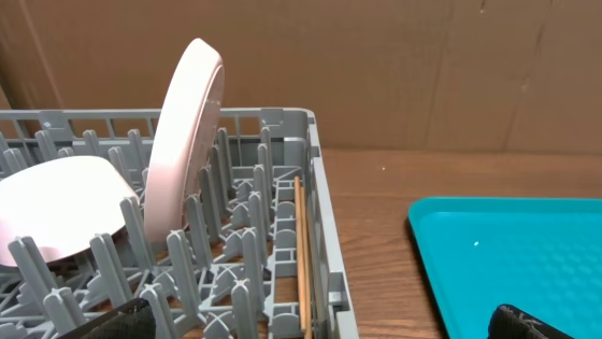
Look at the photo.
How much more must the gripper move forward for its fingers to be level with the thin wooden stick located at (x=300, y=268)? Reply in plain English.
The along-axis distance from the fingertips to the thin wooden stick located at (x=300, y=268) works out to 0.183 m.
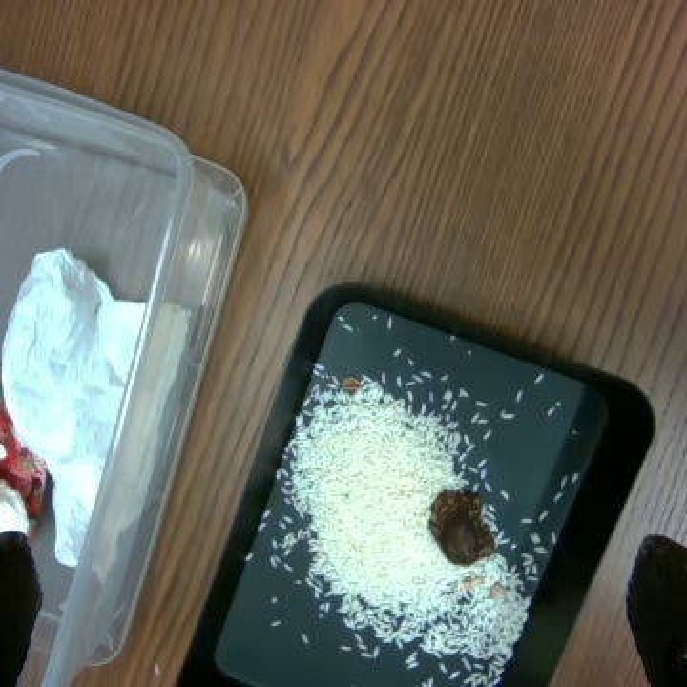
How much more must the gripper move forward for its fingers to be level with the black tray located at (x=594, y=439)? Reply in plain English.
The along-axis distance from the fingertips to the black tray located at (x=594, y=439) works out to 0.228 m.
